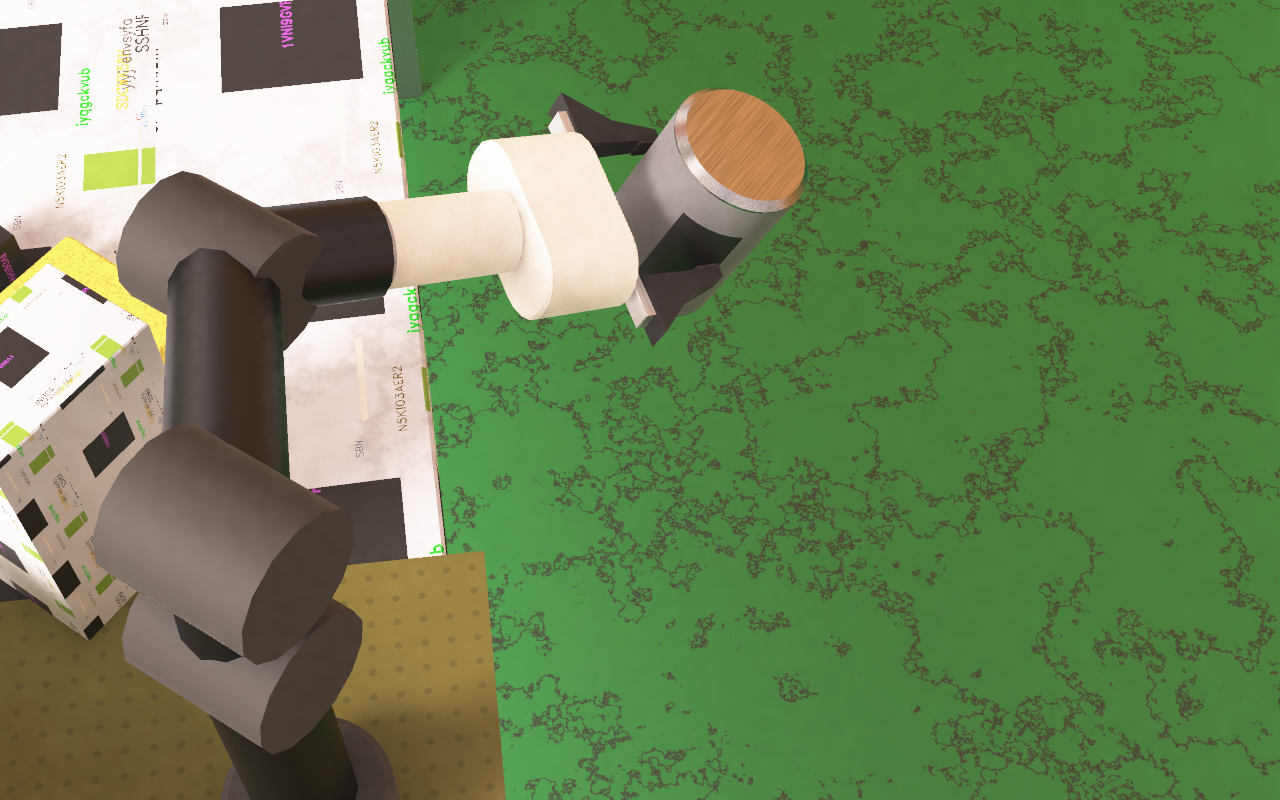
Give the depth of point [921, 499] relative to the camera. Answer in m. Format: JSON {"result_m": 1.76}
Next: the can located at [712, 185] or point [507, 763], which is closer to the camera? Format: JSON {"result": "can located at [712, 185]"}
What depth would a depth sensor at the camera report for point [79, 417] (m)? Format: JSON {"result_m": 0.75}
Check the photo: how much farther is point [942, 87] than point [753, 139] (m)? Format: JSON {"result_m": 1.27}
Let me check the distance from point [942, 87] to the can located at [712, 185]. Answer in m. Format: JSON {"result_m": 1.37}
